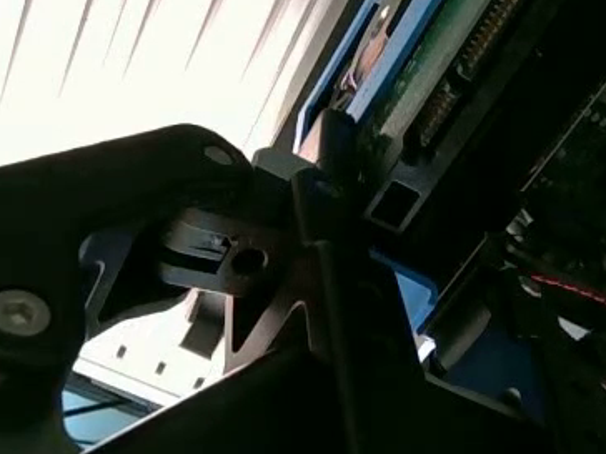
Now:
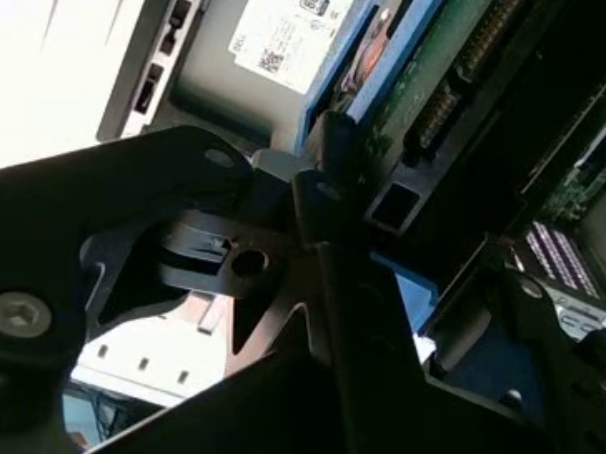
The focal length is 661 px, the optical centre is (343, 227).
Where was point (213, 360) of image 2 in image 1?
hidden
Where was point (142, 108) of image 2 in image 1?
hidden
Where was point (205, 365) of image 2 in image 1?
hidden
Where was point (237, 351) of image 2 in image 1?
on the gripper
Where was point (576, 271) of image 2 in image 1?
out of view
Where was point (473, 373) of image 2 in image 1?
on the gripper
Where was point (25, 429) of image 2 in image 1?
on the gripper
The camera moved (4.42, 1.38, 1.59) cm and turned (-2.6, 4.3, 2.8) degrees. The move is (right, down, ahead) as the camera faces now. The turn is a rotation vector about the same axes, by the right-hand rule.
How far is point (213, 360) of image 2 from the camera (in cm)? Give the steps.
Match in image 1: hidden, so can't triangulate
Depth by eye ≈ 63.5 cm
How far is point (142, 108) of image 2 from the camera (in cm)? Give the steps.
Match in image 1: hidden, so can't triangulate
Depth by eye ≈ 31.3 cm
